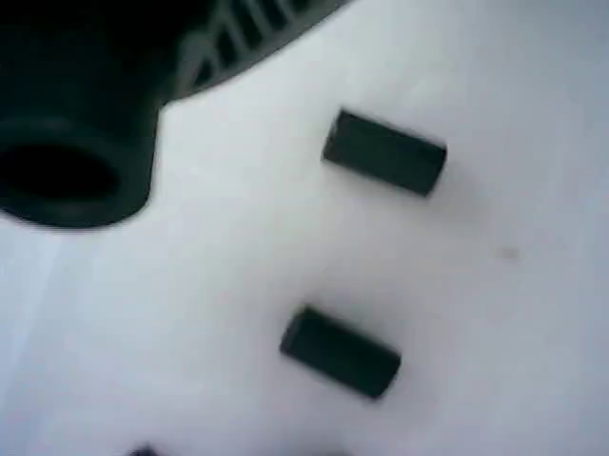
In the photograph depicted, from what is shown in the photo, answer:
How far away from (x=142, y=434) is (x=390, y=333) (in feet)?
0.546

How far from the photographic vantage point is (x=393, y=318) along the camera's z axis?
0.293 m

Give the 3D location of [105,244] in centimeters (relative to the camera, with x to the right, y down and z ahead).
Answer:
(-13.9, 1.1, 28.5)

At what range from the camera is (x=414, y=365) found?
0.290 m

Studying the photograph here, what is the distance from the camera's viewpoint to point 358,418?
0.279 meters

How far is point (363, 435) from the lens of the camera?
10.88 inches

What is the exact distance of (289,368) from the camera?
0.923 feet

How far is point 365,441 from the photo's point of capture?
276 mm

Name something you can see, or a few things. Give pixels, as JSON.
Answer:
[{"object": "black sleeve", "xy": [67, 175]}]

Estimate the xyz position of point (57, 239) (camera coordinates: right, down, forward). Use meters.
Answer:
(-0.167, 0.007, 0.280)

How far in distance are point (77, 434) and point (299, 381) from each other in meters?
0.134

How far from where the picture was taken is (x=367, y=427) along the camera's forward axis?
0.912 feet

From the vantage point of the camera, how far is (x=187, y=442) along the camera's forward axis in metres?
0.261
